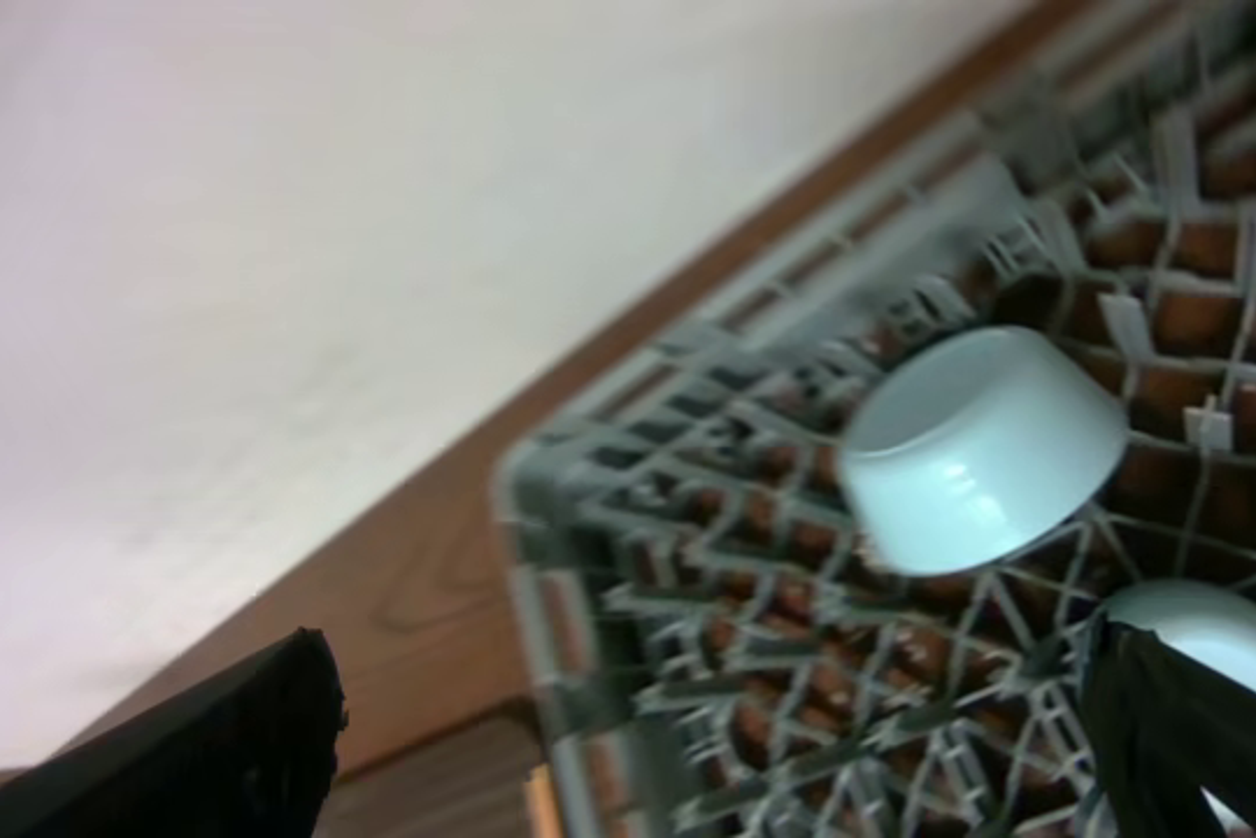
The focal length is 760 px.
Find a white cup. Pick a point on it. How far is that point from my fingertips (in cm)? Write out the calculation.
Where the fingertips would meet: pixel (694, 693), depth ≈ 9.5 cm
White cup: pixel (985, 441), depth ≈ 27.2 cm
Ahead = object depth − fingertip depth = 27.2 − 9.5 = 17.7 cm
Right of the fingertips ≈ 10.5 cm
Down from the fingertips ≈ -2.6 cm
Total distance = √(ahead² + right² + down²) = √(17.7² + 10.5² + (-2.6)²) = 20.7 cm
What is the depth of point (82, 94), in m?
0.314
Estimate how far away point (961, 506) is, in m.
0.276
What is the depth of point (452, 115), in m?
0.375
